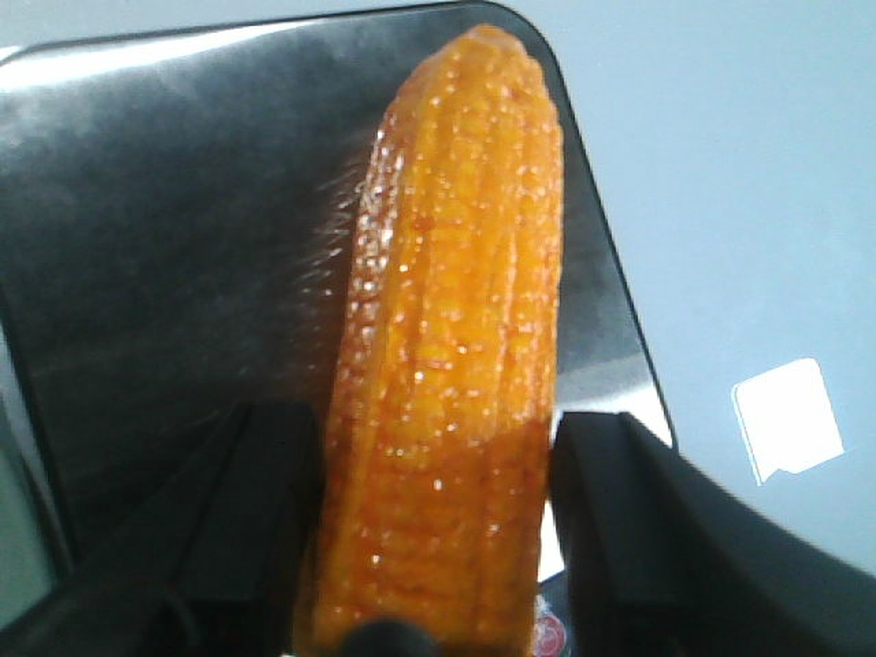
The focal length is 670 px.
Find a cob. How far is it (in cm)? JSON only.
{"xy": [438, 431], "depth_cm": 10.2}
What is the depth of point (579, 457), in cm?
9.9
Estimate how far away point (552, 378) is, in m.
0.115
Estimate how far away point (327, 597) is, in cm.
9.8
